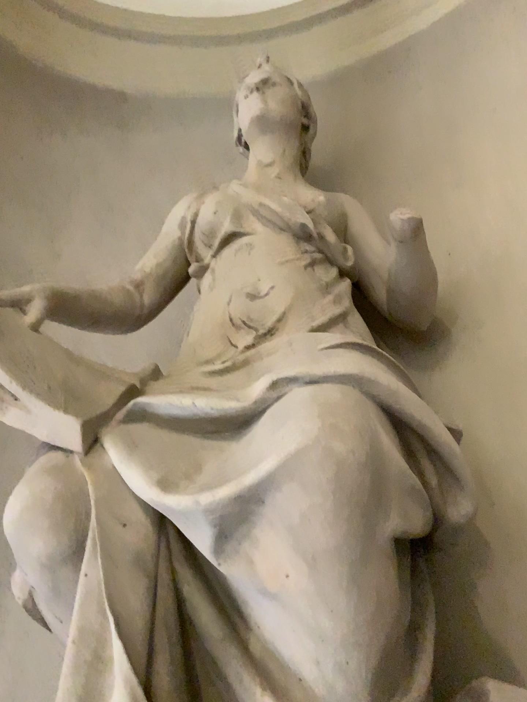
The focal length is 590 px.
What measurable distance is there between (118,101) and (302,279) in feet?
7.13

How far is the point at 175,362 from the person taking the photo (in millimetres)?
1901

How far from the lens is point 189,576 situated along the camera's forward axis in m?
1.22

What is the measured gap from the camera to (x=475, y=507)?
2021 millimetres

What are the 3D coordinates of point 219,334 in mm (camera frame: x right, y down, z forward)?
(-145, -47, 1891)

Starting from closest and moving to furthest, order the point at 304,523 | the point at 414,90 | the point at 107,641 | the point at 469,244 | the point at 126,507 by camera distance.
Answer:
the point at 304,523 < the point at 107,641 < the point at 126,507 < the point at 469,244 < the point at 414,90

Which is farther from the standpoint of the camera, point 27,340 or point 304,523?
point 27,340

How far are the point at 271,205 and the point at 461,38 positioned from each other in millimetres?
1622

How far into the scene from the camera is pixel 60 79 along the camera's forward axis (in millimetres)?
3371

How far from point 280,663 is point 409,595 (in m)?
0.37

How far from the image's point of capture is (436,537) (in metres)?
1.67

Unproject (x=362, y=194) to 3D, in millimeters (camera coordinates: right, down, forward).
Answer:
(486, -770, 2924)

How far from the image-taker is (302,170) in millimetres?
3084

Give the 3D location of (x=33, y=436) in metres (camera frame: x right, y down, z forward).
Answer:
(-0.57, 0.21, 1.44)

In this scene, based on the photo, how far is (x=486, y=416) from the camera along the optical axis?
216 cm

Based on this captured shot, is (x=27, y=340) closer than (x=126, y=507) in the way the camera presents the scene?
No

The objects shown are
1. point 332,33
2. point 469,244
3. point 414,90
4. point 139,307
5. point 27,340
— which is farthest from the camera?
point 332,33

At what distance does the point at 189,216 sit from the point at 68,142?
1.32 metres

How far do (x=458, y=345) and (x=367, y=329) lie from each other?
368 mm

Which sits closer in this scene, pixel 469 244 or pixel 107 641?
pixel 107 641

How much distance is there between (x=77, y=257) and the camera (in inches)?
116

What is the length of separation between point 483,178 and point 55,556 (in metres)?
2.25

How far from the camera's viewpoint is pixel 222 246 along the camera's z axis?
2.15m
